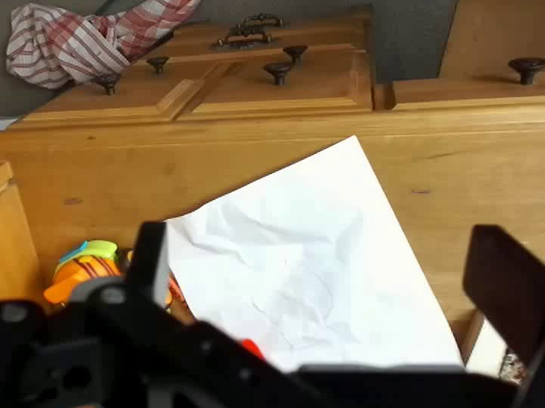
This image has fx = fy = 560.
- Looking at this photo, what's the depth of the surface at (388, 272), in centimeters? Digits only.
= 49.6
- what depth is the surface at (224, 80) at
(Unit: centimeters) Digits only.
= 60.4
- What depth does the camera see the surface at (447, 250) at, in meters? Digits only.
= 0.487
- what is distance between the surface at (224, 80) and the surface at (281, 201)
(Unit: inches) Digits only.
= 7.6
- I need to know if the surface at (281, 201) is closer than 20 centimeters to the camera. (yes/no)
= no
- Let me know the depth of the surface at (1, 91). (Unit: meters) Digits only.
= 1.306
